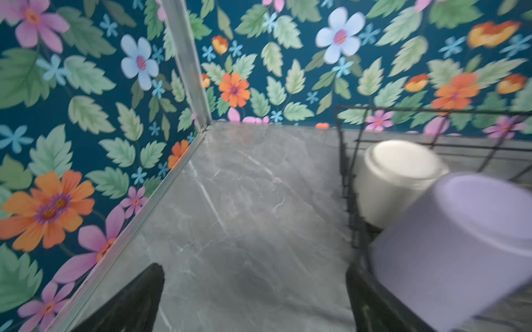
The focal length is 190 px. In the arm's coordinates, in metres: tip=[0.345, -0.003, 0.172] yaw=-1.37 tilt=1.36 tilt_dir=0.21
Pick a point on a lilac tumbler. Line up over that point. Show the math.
Lilac tumbler: at (460, 244)
Where the gripper would land: below the picture
Offset right in the picture: about 0.126 m
Offset up in the picture: about 0.018 m
Picture right, in the arm's axes = (cos(yaw), sin(yaw)) = (cos(-1.37), sin(-1.37)) = (0.199, -0.980)
Picture up, in the arm's axes = (-sin(yaw), cos(yaw)) = (0.980, 0.199)
Move = offset right * picture right + offset up * picture up = 0.126 * (0.199, -0.980) + 0.018 * (0.980, 0.199) = (0.043, -0.120) m
Target = tip + move = (0.345, -0.003) + (0.043, -0.120) = (0.388, -0.123) m
Distance to move = sqrt(0.043^2 + (-0.120)^2) = 0.127 m
Already lined up (within 0.02 m)? 0.127 >= 0.02, so no
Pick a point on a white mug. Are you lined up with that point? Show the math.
White mug: at (398, 178)
Where the gripper would land: below the picture
Offset right in the picture: about 0.153 m
Offset up in the picture: about 0.110 m
Picture right, in the arm's axes = (cos(yaw), sin(yaw)) = (cos(-1.37), sin(-1.37)) = (0.199, -0.980)
Picture up, in the arm's axes = (-sin(yaw), cos(yaw)) = (0.980, 0.199)
Move = offset right * picture right + offset up * picture up = 0.153 * (0.199, -0.980) + 0.110 * (0.980, 0.199) = (0.138, -0.128) m
Target = tip + move = (0.345, -0.003) + (0.138, -0.128) = (0.483, -0.131) m
Distance to move = sqrt(0.138^2 + (-0.128)^2) = 0.188 m
Lined up (within 0.02 m)? 0.188 >= 0.02, so no
